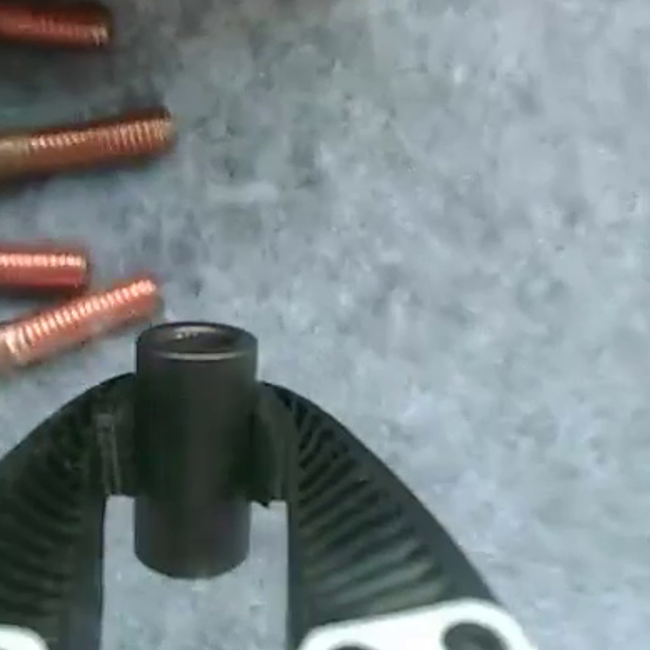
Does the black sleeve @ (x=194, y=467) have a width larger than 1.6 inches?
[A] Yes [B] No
B
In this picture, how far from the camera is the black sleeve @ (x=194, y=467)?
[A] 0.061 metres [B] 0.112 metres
B
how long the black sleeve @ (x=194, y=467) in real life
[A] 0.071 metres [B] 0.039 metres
B
